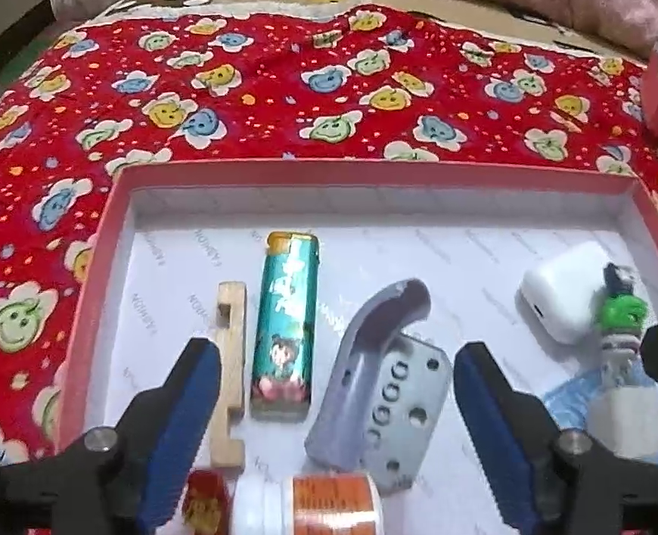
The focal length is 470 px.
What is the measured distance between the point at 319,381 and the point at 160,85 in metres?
0.255

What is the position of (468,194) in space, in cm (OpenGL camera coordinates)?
(7.1, 3.6, -22.5)

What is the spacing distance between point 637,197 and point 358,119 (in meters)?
0.181

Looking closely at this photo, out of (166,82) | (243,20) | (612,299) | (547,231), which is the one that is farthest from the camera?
(243,20)

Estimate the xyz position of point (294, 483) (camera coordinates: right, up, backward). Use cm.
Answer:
(-1.1, -6.6, -13.1)

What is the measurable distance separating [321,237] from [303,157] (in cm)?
6.6

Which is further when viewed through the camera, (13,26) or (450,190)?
(13,26)

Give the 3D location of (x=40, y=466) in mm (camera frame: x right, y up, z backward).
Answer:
(-55, -39, -70)

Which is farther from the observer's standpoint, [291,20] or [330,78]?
[291,20]

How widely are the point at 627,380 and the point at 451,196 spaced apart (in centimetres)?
12.4

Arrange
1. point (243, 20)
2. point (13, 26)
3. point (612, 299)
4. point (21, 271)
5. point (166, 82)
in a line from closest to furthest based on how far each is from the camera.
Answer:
point (612, 299), point (21, 271), point (166, 82), point (243, 20), point (13, 26)

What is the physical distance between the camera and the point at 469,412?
4.20 inches

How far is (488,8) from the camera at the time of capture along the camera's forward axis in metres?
0.542

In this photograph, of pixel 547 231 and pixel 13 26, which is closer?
pixel 547 231

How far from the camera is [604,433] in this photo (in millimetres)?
145

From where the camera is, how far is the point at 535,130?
31.4 centimetres

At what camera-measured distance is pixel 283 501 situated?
123 millimetres

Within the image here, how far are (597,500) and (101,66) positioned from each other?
42.4cm

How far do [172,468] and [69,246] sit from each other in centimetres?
16.0

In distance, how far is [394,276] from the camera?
0.697 feet

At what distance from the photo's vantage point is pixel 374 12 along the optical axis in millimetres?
397

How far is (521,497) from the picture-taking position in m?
0.072

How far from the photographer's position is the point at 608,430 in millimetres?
143
